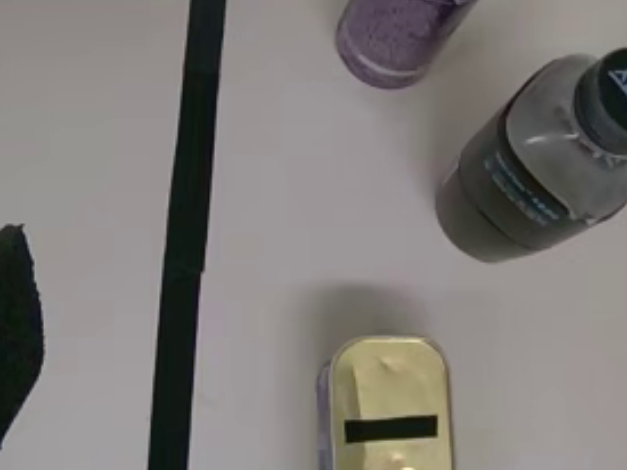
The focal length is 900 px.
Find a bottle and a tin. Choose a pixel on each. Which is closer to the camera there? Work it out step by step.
Bottle: pixel (566, 156), depth ≈ 36.7 cm
Tin: pixel (384, 395), depth ≈ 40.4 cm
Depths: 36.7 < 40.4
Answer: bottle
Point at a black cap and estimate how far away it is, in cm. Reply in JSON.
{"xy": [625, 99], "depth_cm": 34.4}
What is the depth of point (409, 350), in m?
0.411
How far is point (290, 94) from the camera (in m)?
0.483
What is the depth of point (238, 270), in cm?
44.7
